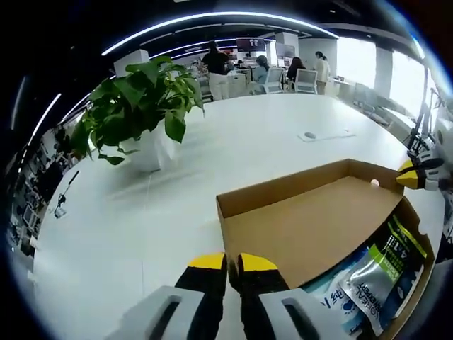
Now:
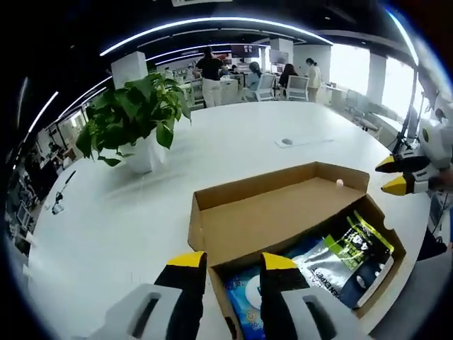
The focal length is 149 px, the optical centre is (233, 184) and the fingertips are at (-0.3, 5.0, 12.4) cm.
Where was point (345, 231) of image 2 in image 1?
[387, 239]
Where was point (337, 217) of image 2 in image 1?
[382, 224]
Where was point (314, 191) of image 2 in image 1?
[350, 193]
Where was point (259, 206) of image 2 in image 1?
[294, 210]
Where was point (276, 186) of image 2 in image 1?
[310, 187]
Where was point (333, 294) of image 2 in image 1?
[376, 308]
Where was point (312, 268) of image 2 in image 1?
[358, 283]
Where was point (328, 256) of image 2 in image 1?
[373, 267]
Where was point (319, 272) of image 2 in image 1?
[365, 287]
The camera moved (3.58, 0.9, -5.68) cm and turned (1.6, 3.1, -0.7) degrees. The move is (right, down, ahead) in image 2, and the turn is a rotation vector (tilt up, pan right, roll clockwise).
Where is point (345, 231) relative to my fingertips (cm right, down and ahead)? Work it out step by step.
Match in image 1: (387, 239)
Lens distortion: too large to triangulate
Depth ≈ 18.3 cm
Right of the camera ≈ 18.2 cm
Down from the camera ≈ 7.7 cm
From the fingertips = (right, down, depth) - fingertips = (18.2, 7.7, 18.3) - (-0.3, 5.0, 12.4) = (18.5, 2.7, 5.9) cm
Is that point where the fingertips would close? no
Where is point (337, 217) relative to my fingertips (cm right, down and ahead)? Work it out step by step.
Match in image 1: (382, 224)
Lens distortion: too large to triangulate
Depth ≈ 18.8 cm
Right of the camera ≈ 16.2 cm
Down from the camera ≈ 5.0 cm
From the fingertips = (right, down, depth) - fingertips = (16.2, 5.0, 18.8) - (-0.3, 5.0, 12.4) = (16.5, 0.0, 6.4) cm
Is that point where the fingertips would close? no
